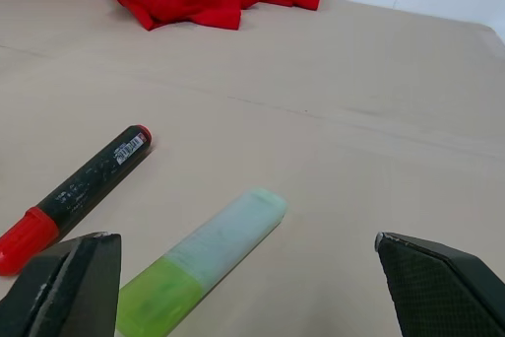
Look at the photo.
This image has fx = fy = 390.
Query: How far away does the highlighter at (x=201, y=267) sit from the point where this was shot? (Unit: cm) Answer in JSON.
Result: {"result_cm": 17.0}
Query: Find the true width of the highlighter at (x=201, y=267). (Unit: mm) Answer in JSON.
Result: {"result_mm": 26}
